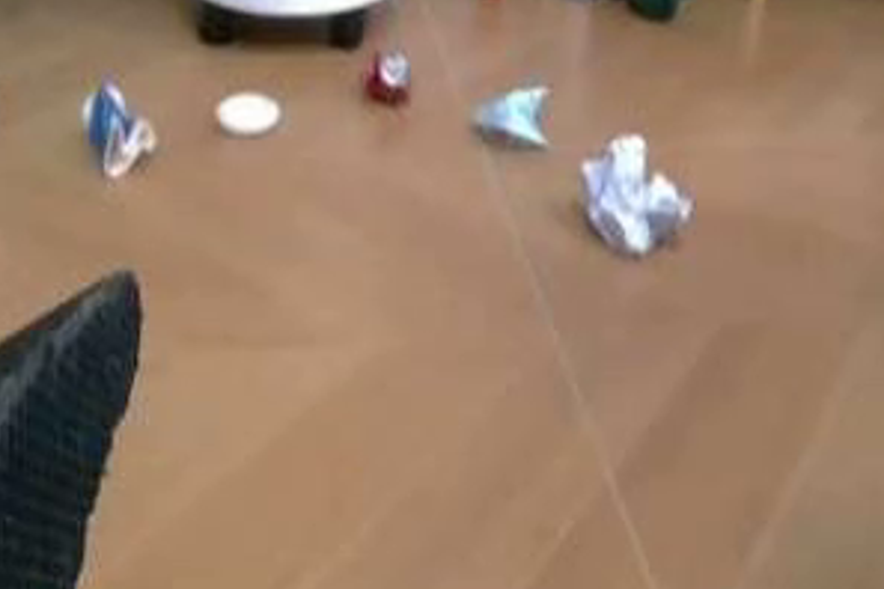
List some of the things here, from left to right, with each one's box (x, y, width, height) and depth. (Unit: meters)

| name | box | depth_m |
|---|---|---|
| crushed can | [83, 80, 75, 98] | 1.272 |
| white round lid | [214, 92, 69, 45] | 1.387 |
| crushed can | [366, 51, 45, 56] | 1.445 |
| crumpled plastic wrapper | [473, 86, 75, 63] | 1.375 |
| crumpled plastic wrapper | [580, 134, 114, 125] | 1.176 |

